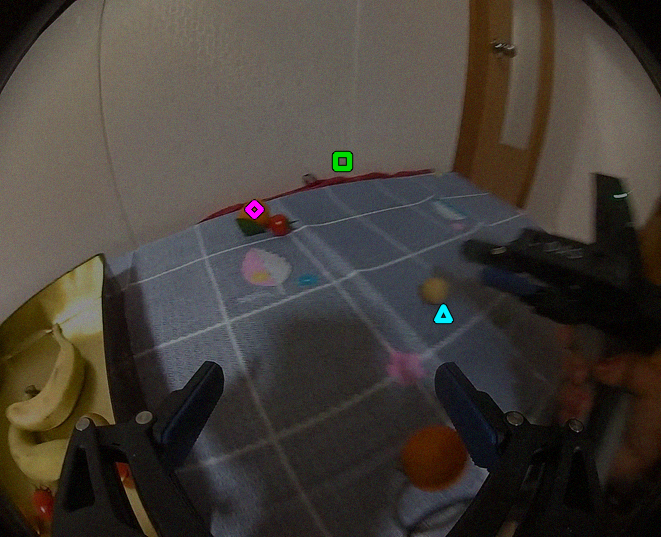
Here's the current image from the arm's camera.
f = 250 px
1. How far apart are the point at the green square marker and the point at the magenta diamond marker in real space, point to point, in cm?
23.7
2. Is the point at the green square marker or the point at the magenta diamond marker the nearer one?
point at the magenta diamond marker
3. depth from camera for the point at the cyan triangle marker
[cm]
21.5
